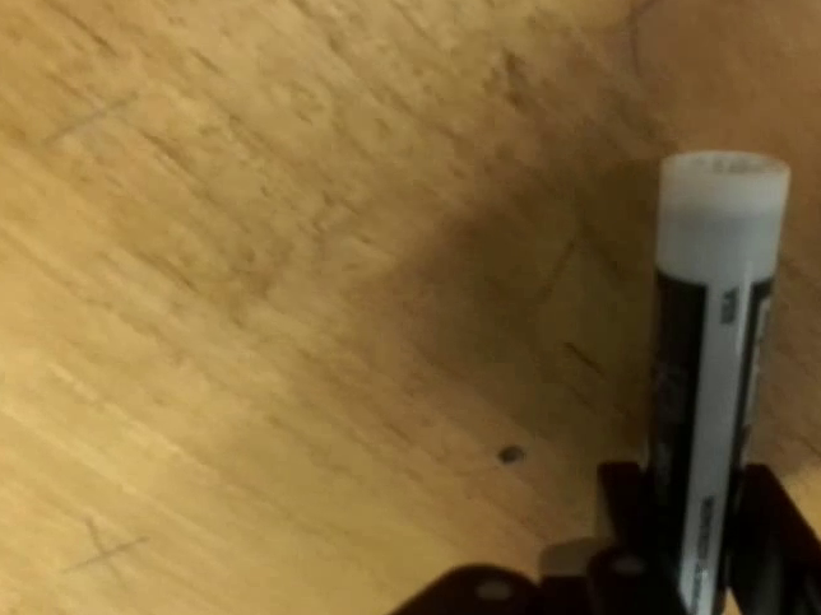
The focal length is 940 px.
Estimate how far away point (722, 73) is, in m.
0.15
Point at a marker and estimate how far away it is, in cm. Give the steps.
Pixel: (714, 354)
Opposite edges: (654, 385), (755, 394)
Size in pixels = √((755 - 654)² + (394 - 385)²) = 101 px
Actual size ≈ 1.6 cm
Depth = focal length · actual size / size in pixels = 940 · 1.6 / 101 = 14.9 cm
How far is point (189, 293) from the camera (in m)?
0.16
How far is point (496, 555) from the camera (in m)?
0.19
